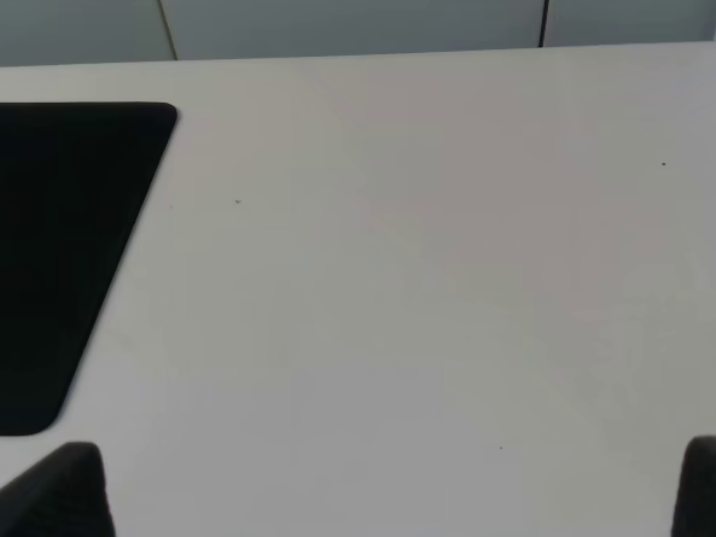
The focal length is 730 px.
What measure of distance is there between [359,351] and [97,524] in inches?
12.73

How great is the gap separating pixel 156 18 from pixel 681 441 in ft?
1.894

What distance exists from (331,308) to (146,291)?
123mm

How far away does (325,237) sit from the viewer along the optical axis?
508 mm

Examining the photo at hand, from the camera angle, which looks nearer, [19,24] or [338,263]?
[338,263]

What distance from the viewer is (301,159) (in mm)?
559

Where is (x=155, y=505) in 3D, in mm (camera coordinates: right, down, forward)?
(-106, 124, 390)

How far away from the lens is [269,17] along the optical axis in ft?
2.294

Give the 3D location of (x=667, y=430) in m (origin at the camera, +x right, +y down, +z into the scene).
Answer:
(0.168, 0.088, 0.401)

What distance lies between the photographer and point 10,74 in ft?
2.106

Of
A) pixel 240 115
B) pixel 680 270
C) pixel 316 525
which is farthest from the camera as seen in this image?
pixel 240 115

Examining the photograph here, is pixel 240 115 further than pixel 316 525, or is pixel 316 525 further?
pixel 240 115

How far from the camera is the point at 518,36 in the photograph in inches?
27.75

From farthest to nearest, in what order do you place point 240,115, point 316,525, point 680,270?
point 240,115 → point 680,270 → point 316,525

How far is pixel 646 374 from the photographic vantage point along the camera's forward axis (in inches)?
16.74

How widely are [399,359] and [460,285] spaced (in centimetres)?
7.0

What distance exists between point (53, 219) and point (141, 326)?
0.408ft

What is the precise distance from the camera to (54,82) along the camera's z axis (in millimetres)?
632

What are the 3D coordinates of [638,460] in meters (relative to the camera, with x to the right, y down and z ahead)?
(0.149, 0.102, 0.391)

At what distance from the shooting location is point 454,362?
17.19 inches

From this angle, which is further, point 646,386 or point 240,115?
point 240,115

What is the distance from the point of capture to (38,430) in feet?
1.378

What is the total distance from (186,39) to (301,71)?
156mm
